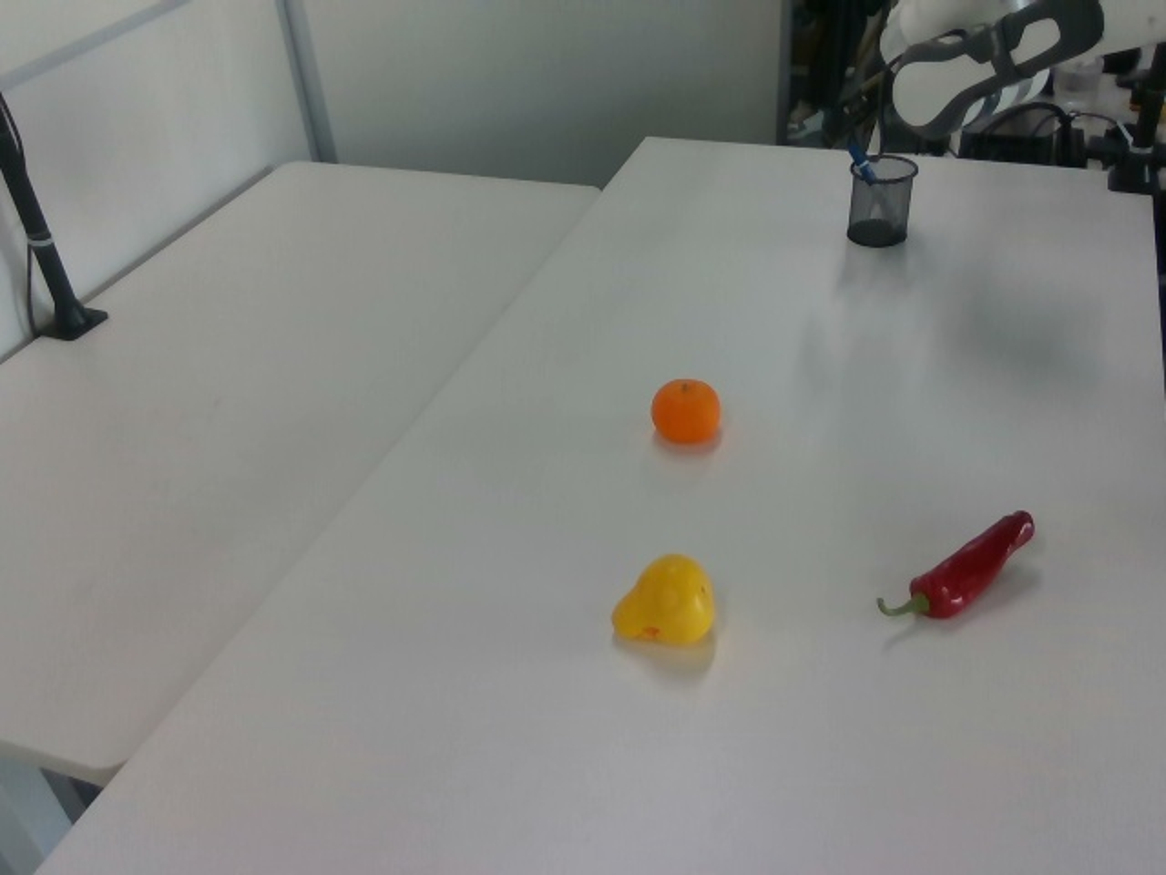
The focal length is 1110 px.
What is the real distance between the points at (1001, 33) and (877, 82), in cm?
28.0
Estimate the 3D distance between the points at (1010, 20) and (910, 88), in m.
0.130
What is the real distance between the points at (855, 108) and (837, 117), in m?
0.026
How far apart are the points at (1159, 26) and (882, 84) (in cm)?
39.0
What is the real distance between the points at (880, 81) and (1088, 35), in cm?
35.0
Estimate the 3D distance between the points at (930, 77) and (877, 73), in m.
0.202
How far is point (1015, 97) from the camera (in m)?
1.199
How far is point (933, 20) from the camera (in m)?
1.225
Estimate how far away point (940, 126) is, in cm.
118.0
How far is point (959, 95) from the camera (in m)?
1.140
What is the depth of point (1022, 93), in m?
1.201
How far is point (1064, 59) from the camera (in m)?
1.050
